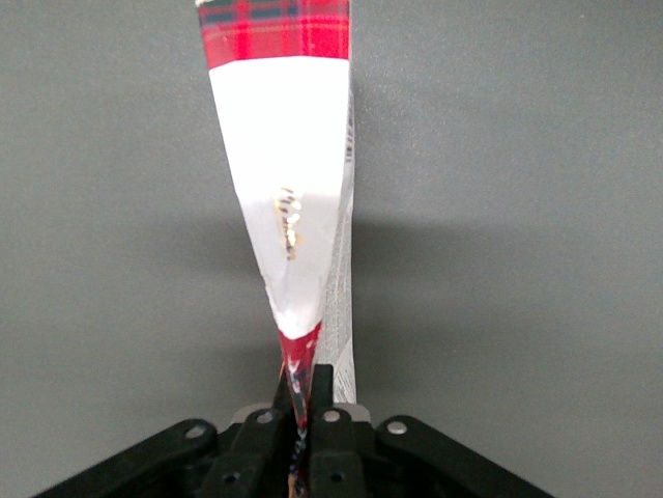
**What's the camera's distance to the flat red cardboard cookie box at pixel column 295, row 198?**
It's roughly 11.0 centimeters from the lens.

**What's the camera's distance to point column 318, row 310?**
It's roughly 11.9 centimeters from the lens.

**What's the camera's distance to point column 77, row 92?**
It's roughly 21.3 centimeters from the lens.

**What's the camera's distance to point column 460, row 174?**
It's roughly 21.7 centimeters from the lens.

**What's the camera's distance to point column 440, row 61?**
It's roughly 20.7 centimeters from the lens.

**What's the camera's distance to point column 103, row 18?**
It's roughly 20.6 centimeters from the lens.

